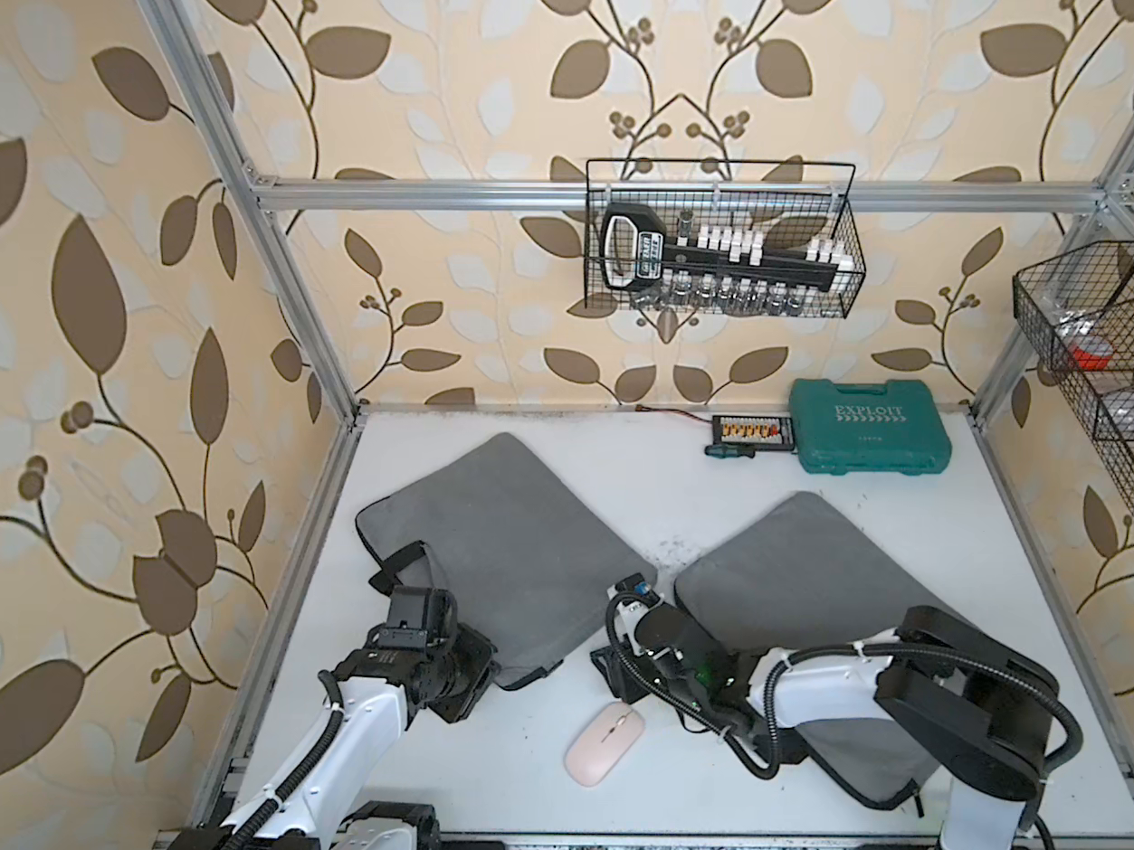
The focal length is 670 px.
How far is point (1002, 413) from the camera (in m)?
1.230
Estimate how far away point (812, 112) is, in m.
0.866
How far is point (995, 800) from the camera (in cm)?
49.3
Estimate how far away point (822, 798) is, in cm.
81.7
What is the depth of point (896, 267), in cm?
104.6
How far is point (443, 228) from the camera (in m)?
0.996
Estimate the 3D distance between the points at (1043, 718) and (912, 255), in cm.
76.1
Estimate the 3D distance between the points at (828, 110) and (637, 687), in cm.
77.8
